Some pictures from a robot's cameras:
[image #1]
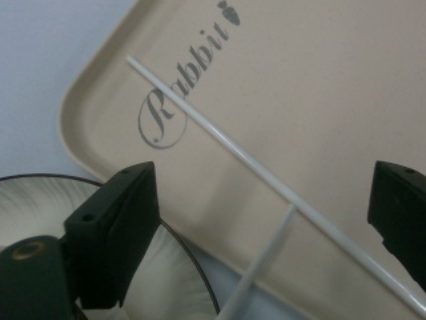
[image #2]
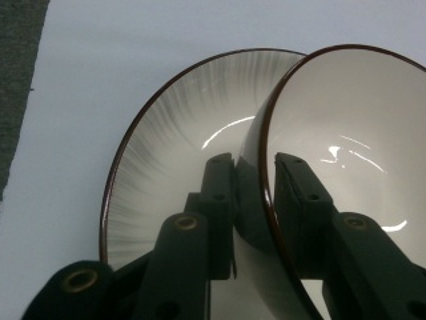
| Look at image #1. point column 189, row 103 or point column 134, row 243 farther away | point column 189, row 103 |
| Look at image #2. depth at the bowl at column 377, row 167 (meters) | 0.15 |
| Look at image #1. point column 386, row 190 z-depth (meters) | 0.09 |
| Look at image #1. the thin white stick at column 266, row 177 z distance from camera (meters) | 0.16 |
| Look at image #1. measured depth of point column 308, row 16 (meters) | 0.17 |
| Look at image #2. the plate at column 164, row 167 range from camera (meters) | 0.13 |
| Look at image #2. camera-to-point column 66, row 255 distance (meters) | 0.12 |
